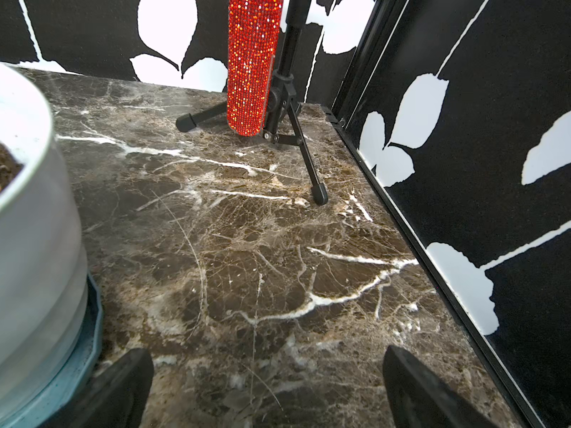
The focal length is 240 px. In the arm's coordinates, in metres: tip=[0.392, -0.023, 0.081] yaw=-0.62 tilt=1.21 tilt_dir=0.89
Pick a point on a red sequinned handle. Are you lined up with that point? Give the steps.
Red sequinned handle: pixel (254, 15)
Where the gripper would land if lowered straight down: (244, 391)
Gap right in the picture ≈ -0.022 m (as if seen from straight overhead; perspective puts the point's pixel right of the landing spot)
Gap up in the picture ≈ 0.180 m
Picture right, in the arm's axes = (cos(yaw), sin(yaw)) = (cos(-0.62), sin(-0.62)) = (0.814, -0.581)
Picture up, in the arm's axes = (-sin(yaw), cos(yaw)) = (0.581, 0.814)
Move = gap right * picture right + gap up * picture up = -0.022 * (0.814, -0.581) + 0.180 * (0.581, 0.814) = (0.087, 0.159) m
Goal = tip + move = (0.392, -0.023) + (0.087, 0.159) = (0.479, 0.136) m
Distance to move = sqrt(0.087^2 + 0.159^2) = 0.181 m
Lined up (within 0.02 m)? 0.181 >= 0.02, so no
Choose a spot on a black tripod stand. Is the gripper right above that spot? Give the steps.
Black tripod stand: pixel (283, 104)
Where the gripper would land if lowered straight down: (244, 391)
Gap right in the picture ≈ 0.018 m
Gap up in the picture ≈ 0.233 m
Picture right, in the arm's axes = (cos(yaw), sin(yaw)) = (cos(-0.62), sin(-0.62)) = (0.814, -0.581)
Picture up, in the arm's axes = (-sin(yaw), cos(yaw)) = (0.581, 0.814)
Move = gap right * picture right + gap up * picture up = 0.018 * (0.814, -0.581) + 0.233 * (0.581, 0.814) = (0.150, 0.179) m
Goal = tip + move = (0.392, -0.023) + (0.150, 0.179) = (0.542, 0.156) m
Distance to move = sqrt(0.150^2 + 0.179^2) = 0.234 m
Lined up (within 0.02 m)? 0.234 >= 0.02, so no
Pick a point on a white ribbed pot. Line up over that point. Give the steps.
White ribbed pot: pixel (4, 269)
Where the gripper would land if lowered straight down: (244, 391)
Gap right in the picture ≈ -0.077 m
Gap up in the picture ≈ 0.006 m
Picture right, in the arm's axes = (cos(yaw), sin(yaw)) = (cos(-0.62), sin(-0.62)) = (0.814, -0.581)
Picture up, in the arm's axes = (-sin(yaw), cos(yaw)) = (0.581, 0.814)
Move = gap right * picture right + gap up * picture up = -0.077 * (0.814, -0.581) + 0.006 * (0.581, 0.814) = (-0.059, 0.050) m
Goal = tip + move = (0.392, -0.023) + (-0.059, 0.050) = (0.333, 0.027) m
Distance to move = sqrt((-0.059)^2 + 0.050^2) = 0.077 m
Lined up to begin with (within 0.02 m)? 0.077 >= 0.02, so no
